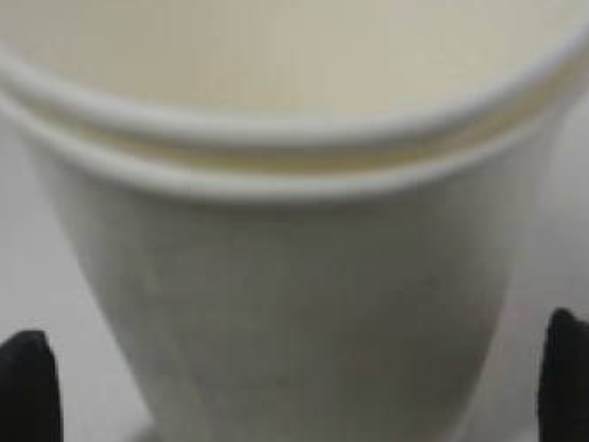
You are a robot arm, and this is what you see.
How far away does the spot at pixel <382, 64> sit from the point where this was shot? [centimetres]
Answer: 12.4 cm
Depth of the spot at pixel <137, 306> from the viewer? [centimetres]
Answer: 9.1 cm
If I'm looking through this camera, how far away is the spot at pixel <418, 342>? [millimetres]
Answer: 94 mm
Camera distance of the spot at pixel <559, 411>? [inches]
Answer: 4.4 in
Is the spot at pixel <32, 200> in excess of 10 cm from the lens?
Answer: yes
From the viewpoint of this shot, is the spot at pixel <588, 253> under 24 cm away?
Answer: yes
